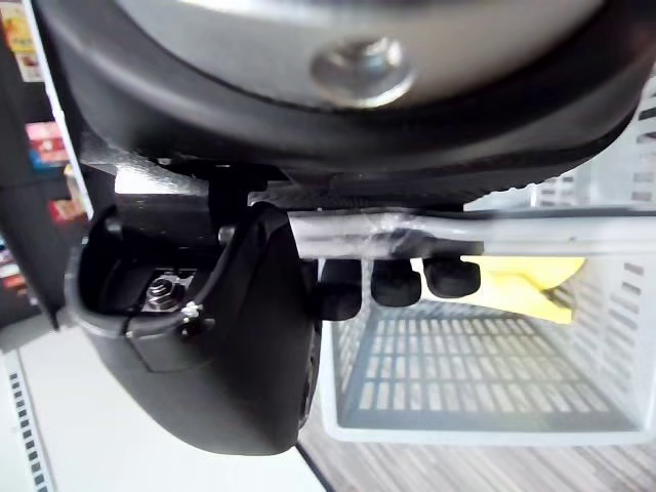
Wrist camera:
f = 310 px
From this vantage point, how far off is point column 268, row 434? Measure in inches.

3.0 in

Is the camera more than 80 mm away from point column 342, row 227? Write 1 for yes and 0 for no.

1

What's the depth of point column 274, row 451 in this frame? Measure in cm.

8.5 cm

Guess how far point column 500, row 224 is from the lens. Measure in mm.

107 mm

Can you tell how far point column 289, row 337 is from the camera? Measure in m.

0.082 m

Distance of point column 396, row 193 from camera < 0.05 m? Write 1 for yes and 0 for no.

0

